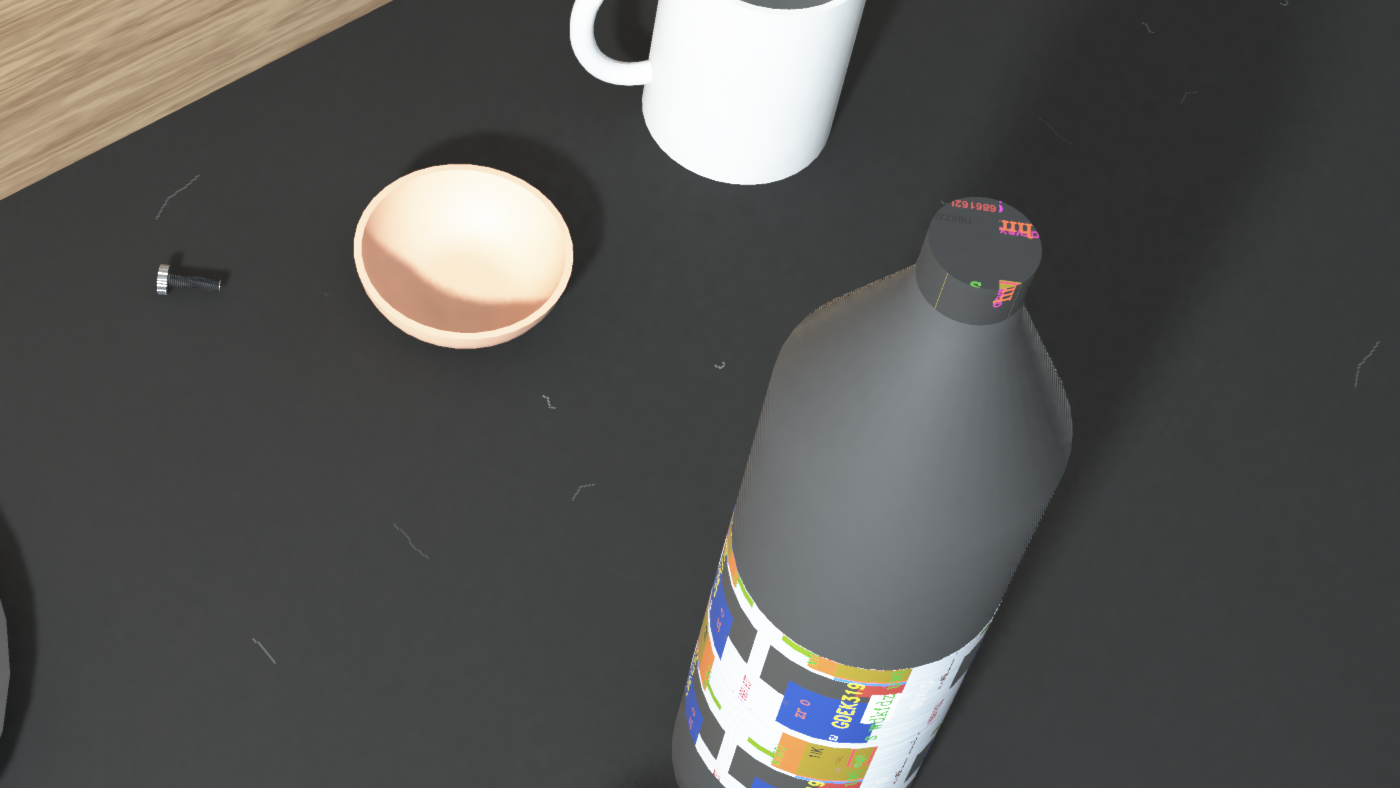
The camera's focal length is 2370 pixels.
nearer the camera? the point at (958, 693) or the bottle seen at (878, 518)
the bottle seen at (878, 518)

In this picture, how far from the camera is the bolt seen at (183, 281)?
94.1 centimetres

Which of the bowl seen at (463, 255) and the point at (749, 723) is the camera farther from?
the bowl seen at (463, 255)

distance from camera to the point at (434, 279)?
96.2 centimetres

How long would a straight line from the bowl seen at (463, 255) to the bottle seen at (878, 518) be?
36.2 centimetres

I need the actual distance from the point at (407, 146) to the bolt seen at (183, 281), not the on-screen one.
11.9 centimetres

What's the as-the-crow-flies distance from the point at (749, 723) to the point at (751, 705)?
1.1 centimetres

What's the depth of the point at (741, 46) in this frame?
94.6 centimetres

